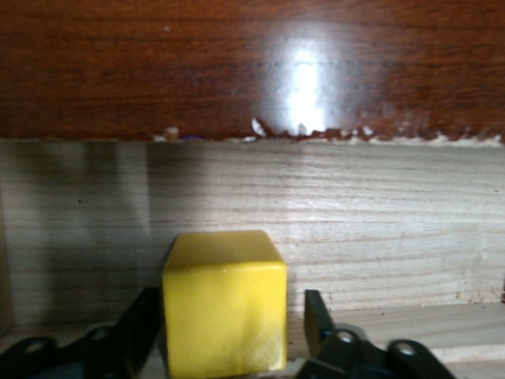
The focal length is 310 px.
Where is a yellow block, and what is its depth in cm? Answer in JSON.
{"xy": [225, 278], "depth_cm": 12.1}
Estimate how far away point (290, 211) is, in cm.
17.1
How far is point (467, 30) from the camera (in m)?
0.081
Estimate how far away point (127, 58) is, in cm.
7.0
